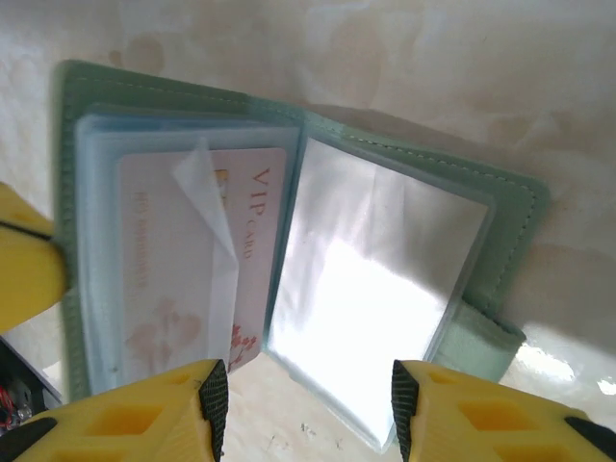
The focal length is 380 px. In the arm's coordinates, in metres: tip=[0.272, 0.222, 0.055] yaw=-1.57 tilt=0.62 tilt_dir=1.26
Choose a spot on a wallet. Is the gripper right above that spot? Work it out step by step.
Wallet: at (400, 240)
Where the gripper would land: (383, 310)
Offset right in the image ~ 0.004 m
Offset up in the image ~ 0.026 m
Image right, in the arm's axes = (cos(yaw), sin(yaw)) = (cos(-1.57), sin(-1.57)) = (0.001, -1.000)
Image up, in the arm's axes = (-sin(yaw), cos(yaw)) = (1.000, 0.001)
Move = offset right * image right + offset up * image up = 0.004 * (0.001, -1.000) + 0.026 * (1.000, 0.001) = (0.026, -0.004) m
Goal = tip + move = (0.272, 0.222) + (0.026, -0.004) = (0.298, 0.218) m
Length of the move = sqrt(0.026**2 + (-0.004)**2) = 0.026 m
Lined up (within 0.02 m)? 0.026 >= 0.02, so no
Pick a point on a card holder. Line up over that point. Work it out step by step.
Card holder: at (106, 98)
Where the gripper would land: (383, 310)
Offset right in the image ~ -0.044 m
Offset up in the image ~ 0.066 m
Image right, in the arm's axes = (cos(yaw), sin(yaw)) = (cos(-1.57), sin(-1.57)) = (0.001, -1.000)
Image up, in the arm's axes = (-sin(yaw), cos(yaw)) = (1.000, 0.001)
Move = offset right * image right + offset up * image up = -0.044 * (0.001, -1.000) + 0.066 * (1.000, 0.001) = (0.066, 0.044) m
Goal = tip + move = (0.272, 0.222) + (0.066, 0.044) = (0.338, 0.266) m
Length of the move = sqrt(0.066**2 + 0.044**2) = 0.079 m
Already lined up (within 0.02 m)? 0.079 >= 0.02, so no
